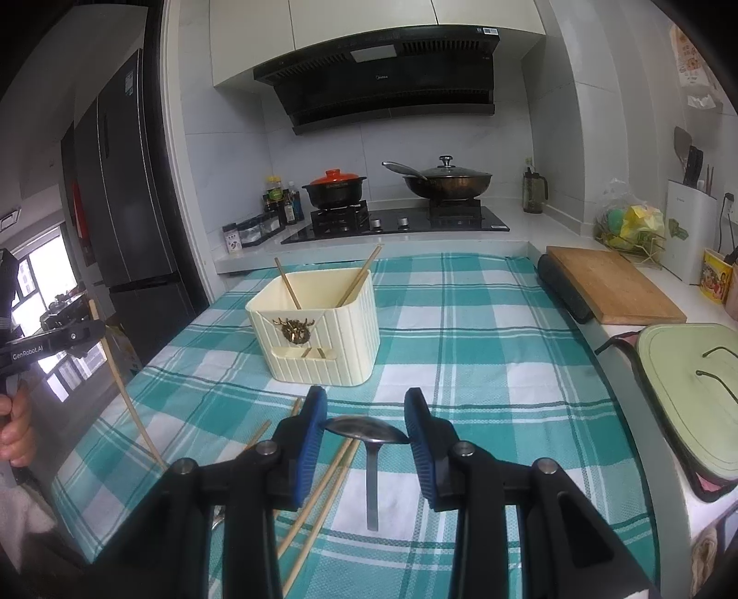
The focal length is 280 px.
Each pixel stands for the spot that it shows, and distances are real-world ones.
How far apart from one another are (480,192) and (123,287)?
1.687 meters

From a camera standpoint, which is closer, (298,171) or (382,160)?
(382,160)

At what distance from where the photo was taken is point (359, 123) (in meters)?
1.057

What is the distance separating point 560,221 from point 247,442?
42.89 inches

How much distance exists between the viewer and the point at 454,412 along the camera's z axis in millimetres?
316

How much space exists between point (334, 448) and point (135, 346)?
173.4 cm

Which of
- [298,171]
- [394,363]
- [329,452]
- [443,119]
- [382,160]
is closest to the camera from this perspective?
[329,452]

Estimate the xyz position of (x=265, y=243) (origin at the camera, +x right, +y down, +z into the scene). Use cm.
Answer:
(-36.7, -27.8, 98.5)

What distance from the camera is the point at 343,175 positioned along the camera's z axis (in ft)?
3.139

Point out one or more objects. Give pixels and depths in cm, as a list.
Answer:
- metal spoon (369, 436): 11.2 cm

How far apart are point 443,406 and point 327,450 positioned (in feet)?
0.484

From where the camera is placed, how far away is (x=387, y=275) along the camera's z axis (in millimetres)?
694

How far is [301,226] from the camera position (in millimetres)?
1190

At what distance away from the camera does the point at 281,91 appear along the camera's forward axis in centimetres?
84.4

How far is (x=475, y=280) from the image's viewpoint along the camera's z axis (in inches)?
23.72

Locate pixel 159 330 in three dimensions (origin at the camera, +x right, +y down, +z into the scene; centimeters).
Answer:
(-100.3, 5.6, 113.0)

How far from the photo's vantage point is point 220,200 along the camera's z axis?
91.0cm

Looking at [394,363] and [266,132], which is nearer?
[394,363]
